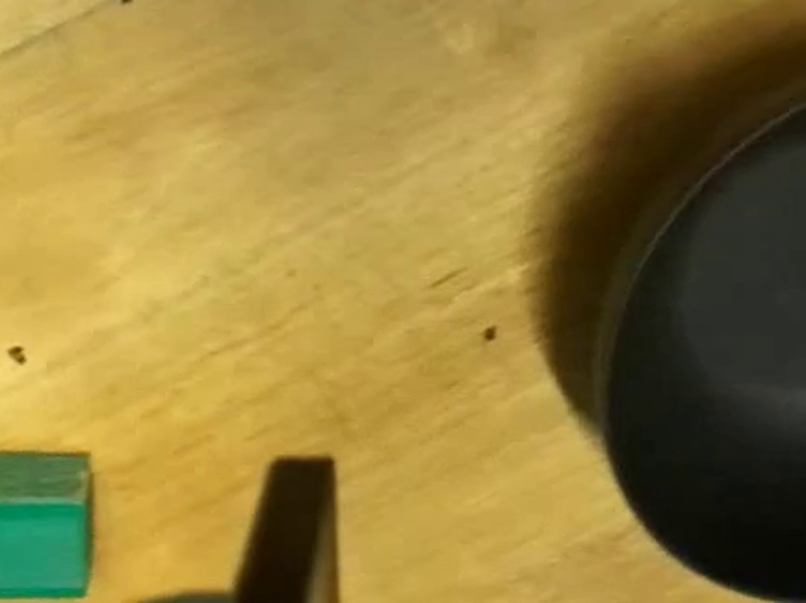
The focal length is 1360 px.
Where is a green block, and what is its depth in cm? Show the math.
Position in the image: (19, 531)
Opposite edges: (19, 453), (19, 598)
Size in pixels = 598 - 453 = 145 px
Physical size ≈ 4.5 cm
Distance from the camera = focal length * physical size / size in pixels = 1360 * 4.5 / 145 = 42.2 cm
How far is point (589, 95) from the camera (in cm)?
39.5
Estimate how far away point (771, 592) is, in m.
0.420
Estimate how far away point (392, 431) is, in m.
0.433
